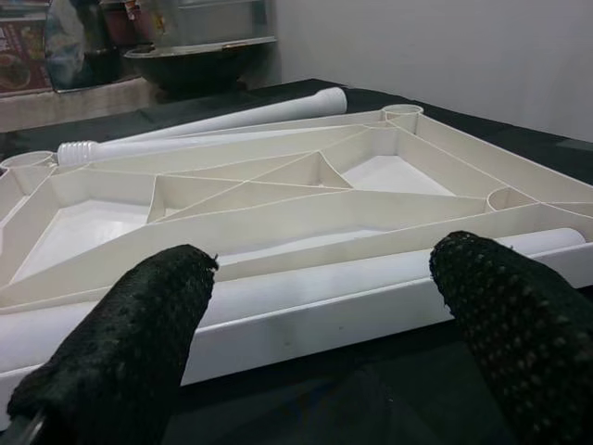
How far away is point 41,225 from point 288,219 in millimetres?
213

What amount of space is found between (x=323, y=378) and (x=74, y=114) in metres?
1.078

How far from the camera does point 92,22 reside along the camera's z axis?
1.005m

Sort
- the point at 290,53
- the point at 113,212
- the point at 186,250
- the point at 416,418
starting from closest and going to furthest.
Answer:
the point at 186,250 < the point at 416,418 < the point at 113,212 < the point at 290,53

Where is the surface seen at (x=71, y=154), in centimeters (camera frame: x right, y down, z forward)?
(-23.0, -6.9, 38.0)

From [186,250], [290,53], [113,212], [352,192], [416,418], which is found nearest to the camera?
[186,250]

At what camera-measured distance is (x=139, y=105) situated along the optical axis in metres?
1.060

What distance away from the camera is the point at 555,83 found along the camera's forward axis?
0.516 metres

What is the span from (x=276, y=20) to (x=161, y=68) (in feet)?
1.000

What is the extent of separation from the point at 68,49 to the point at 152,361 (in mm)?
1178

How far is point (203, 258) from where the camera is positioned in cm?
9.7

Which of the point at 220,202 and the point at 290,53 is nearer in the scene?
the point at 220,202

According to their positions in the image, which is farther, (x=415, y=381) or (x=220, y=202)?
(x=220, y=202)

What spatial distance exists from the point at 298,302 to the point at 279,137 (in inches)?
10.82

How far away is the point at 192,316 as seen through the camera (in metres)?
0.085

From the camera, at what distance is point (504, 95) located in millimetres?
572

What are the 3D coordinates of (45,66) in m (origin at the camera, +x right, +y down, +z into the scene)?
(-0.653, -0.403, 0.970)

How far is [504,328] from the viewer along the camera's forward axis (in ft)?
0.239

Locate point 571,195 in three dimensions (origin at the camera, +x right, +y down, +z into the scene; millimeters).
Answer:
(184, -19, 258)

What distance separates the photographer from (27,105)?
953mm

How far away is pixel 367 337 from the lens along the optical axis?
0.650 feet

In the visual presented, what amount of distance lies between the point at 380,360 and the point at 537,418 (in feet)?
0.426

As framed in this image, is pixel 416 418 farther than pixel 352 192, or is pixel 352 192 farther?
pixel 352 192
